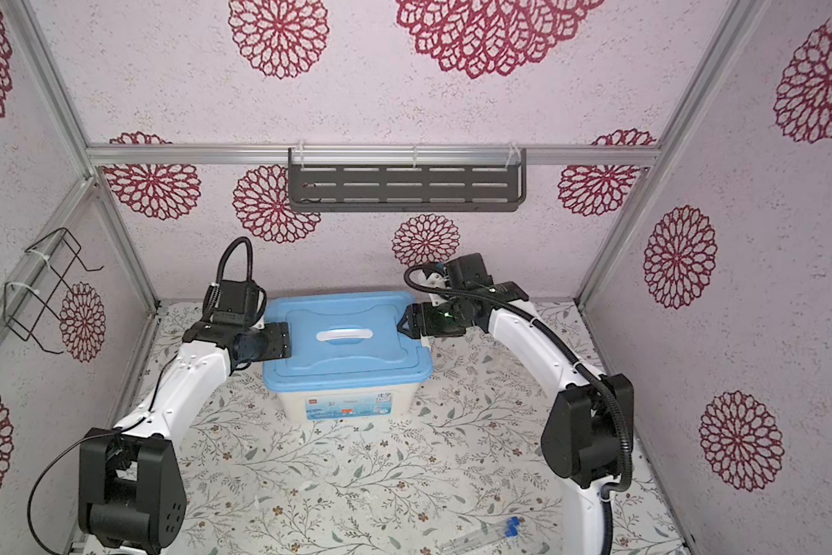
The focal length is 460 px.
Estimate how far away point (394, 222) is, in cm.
110.5
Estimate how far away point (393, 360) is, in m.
0.897
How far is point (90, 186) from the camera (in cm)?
94.5
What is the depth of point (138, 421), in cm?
49.8
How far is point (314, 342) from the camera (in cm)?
92.4
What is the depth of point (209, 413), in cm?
102.1
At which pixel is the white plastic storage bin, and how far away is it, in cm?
(381, 401), 94.6 cm
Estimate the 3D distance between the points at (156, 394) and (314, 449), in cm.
48.4
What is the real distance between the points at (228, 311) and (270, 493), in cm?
40.2
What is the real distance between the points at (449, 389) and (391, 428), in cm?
17.5
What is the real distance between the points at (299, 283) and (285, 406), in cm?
41.8
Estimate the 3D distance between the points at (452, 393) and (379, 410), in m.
0.193
